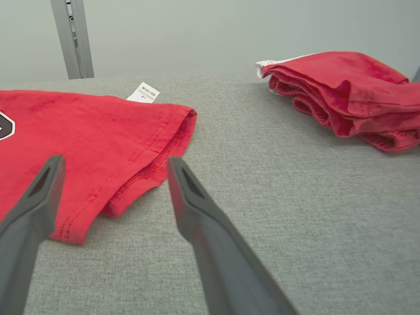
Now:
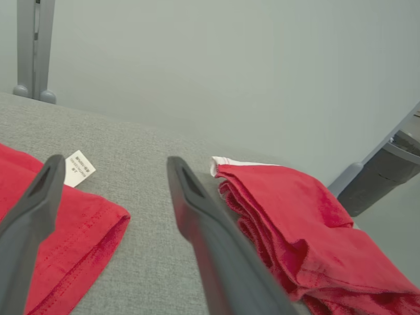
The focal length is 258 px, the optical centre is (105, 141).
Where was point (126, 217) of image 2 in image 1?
[193, 112]
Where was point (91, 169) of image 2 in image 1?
[156, 92]
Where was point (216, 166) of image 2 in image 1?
[261, 68]
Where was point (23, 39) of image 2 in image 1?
[65, 41]
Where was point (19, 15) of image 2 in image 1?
[57, 21]
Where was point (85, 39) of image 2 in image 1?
[116, 22]
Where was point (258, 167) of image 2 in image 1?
[300, 58]
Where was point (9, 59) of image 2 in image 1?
[58, 62]
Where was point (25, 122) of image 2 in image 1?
[92, 87]
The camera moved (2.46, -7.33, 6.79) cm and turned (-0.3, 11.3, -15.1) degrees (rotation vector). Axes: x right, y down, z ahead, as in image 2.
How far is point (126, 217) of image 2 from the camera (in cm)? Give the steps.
Same point in image 1: (193, 112)
Lens distortion: small
Corrected for the turn = (193, 112) rotated by (0.3, -11.3, 15.1) degrees = (144, 128)
Disparity in y = 128 − 217 = -89 px
Pixels from centre = 128 − 141 = -13 px
Depth = (focal length × move down − pixels from centre × move ahead) ÷ disparity = (258 × (-7.33) − (-13) × 6.79) ÷ (-89) = (-1891.14 − (-88.27)) ÷ (-89) = -1802.87 ÷ (-89) = 20.3 cm
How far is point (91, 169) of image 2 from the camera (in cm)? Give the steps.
Same point in image 1: (156, 92)
Lens distortion: small
Corrected for the turn = (156, 92) rotated by (0.3, -11.3, 15.1) degrees = (116, 100)
Disparity in y = 100 − 169 = -69 px
Pixels from centre = 100 − 141 = -41 px
Depth = (focal length × move down − pixels from centre × move ahead) ÷ disparity = (258 × (-7.33) − (-41) × 6.79) ÷ (-69) = (-1891.14 − (-278.39)) ÷ (-69) = -1612.75 ÷ (-69) = 23.4 cm
